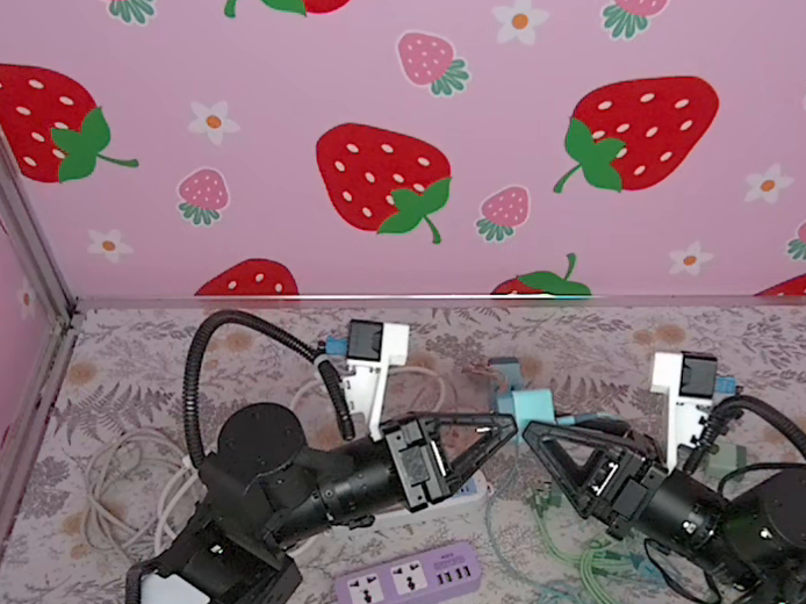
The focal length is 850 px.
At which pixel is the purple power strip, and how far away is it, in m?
(394, 589), 0.926 m
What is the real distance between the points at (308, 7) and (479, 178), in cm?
30.8
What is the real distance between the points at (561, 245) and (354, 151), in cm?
31.8
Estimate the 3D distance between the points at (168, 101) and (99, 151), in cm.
12.3
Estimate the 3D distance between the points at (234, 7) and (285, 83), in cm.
10.0
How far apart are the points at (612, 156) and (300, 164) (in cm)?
40.6
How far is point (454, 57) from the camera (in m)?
1.00
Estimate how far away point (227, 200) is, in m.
1.15
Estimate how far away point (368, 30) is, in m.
0.96
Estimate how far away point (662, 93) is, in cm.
103.5
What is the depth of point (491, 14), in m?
0.96
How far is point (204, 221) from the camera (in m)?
1.17
